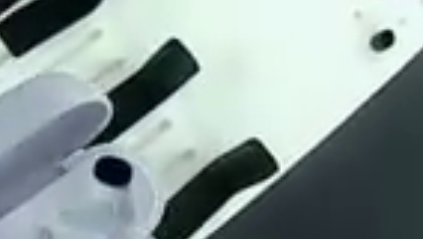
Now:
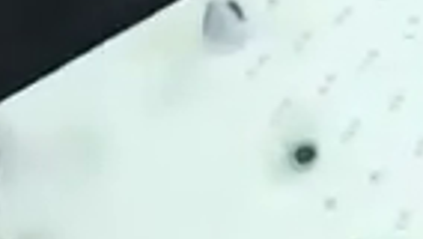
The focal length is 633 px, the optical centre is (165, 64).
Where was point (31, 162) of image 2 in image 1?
out of view
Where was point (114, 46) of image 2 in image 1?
out of view
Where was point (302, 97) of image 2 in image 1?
out of view
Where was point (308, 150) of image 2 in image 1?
out of view
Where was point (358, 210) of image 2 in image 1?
out of view
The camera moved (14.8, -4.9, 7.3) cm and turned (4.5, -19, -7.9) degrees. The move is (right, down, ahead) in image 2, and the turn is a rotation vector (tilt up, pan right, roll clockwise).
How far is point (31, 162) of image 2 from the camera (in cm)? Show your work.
Same point in image 1: out of view, so can't triangulate
Estimated depth: about 25.4 cm
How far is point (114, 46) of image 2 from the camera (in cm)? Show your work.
Same point in image 1: out of view, so can't triangulate
Estimated depth: about 25.9 cm
